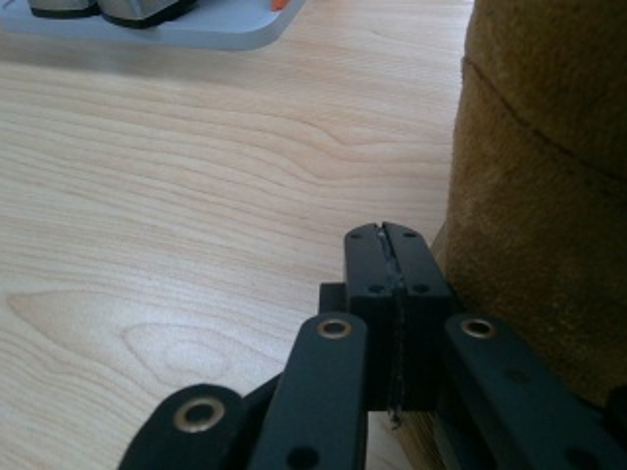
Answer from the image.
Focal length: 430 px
### In terms of depth, which comes first from the camera: the spot at column 48, row 384 or the spot at column 314, row 102?
the spot at column 48, row 384

### Need depth of the spot at column 467, row 437 from the camera. Give it in inches.
approximately 2.6 inches

### Find the distance between the spot at column 2, row 161 and the camera. Give it in inches.
approximately 9.5 inches

### I need to know if the spot at column 112, row 427 is closer than 11 inches to the camera.
yes

### In this picture, how far from the camera is the spot at column 212, row 324 (inches)?
approximately 6.3 inches

### What's the range from the camera to the spot at column 451, row 363 (inches)?
approximately 2.6 inches

